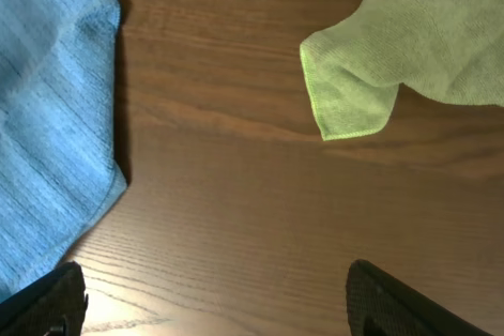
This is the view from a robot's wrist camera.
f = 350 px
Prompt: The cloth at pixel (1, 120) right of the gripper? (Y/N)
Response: N

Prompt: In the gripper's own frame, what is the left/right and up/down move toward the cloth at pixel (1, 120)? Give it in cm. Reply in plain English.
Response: Aligning the claw with the cloth at pixel (1, 120) in the tool frame takes 20.8 centimeters left and 3.4 centimeters down.

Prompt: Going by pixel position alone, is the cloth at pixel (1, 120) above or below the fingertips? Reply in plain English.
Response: The cloth at pixel (1, 120) appears above the fingertips in the picture.

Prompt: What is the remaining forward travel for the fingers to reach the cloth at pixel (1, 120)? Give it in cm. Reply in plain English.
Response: The forward offset of the cloth at pixel (1, 120) from the gripper's fingertips along the gripper's axis is 25.3 centimeters.

